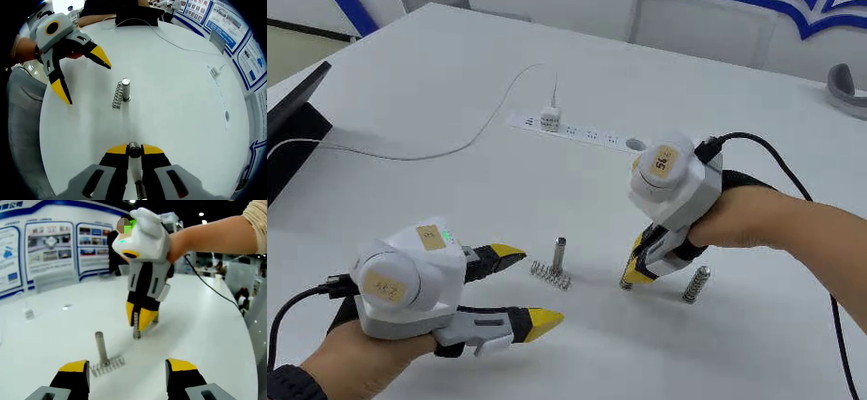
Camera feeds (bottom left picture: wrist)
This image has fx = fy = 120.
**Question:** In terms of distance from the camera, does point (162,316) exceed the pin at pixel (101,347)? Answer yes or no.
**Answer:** yes

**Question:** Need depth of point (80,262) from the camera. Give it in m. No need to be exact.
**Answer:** Close to 2.14 m.

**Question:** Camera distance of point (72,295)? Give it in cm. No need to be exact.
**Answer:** 61 cm from the camera.

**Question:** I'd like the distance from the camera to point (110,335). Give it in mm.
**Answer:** That's 245 mm.

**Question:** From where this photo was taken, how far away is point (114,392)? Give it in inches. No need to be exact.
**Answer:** I'd say 5 in.

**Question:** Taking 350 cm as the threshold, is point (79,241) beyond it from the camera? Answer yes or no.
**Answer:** no

